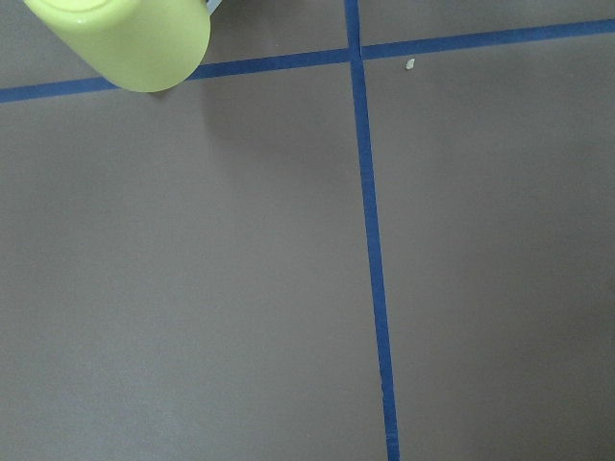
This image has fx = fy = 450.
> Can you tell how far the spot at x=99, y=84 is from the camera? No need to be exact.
332 millimetres
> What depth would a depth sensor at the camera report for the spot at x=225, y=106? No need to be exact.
333 millimetres
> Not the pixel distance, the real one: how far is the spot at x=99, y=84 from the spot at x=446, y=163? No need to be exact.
265 millimetres
